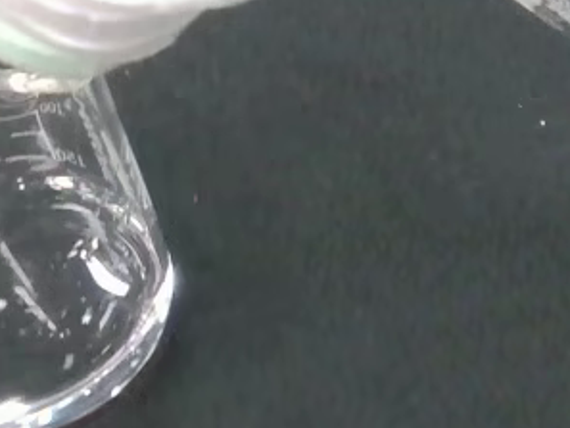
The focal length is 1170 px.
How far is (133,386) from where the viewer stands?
24.5 cm

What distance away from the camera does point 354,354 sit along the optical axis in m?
0.245

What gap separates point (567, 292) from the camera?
248 mm

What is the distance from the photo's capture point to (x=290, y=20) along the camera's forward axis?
310 millimetres

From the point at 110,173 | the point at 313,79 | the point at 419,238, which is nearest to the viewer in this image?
the point at 110,173

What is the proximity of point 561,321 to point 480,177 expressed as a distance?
42mm

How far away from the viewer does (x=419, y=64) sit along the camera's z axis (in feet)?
0.969

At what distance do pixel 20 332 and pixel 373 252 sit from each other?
0.080 metres

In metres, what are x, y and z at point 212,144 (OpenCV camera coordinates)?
(-0.018, -0.017, 0.285)

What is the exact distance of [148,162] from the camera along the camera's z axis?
0.284 metres

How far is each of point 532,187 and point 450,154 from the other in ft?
0.069

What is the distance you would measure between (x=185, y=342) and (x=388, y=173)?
0.063 meters

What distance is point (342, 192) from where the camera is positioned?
272mm

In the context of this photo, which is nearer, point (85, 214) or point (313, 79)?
point (85, 214)

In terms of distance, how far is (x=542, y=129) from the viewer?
0.910ft

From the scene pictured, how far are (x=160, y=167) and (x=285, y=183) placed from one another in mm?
31

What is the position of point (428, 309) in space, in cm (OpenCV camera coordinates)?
(3.1, 2.0, 24.9)

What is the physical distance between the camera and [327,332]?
249 mm

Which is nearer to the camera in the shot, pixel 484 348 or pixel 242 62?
pixel 484 348

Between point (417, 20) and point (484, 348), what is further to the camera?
point (417, 20)

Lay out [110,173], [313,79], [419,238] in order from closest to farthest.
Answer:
[110,173], [419,238], [313,79]

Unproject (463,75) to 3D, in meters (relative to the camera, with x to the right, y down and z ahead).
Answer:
(0.045, -0.035, 0.291)

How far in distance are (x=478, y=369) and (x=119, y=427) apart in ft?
0.242
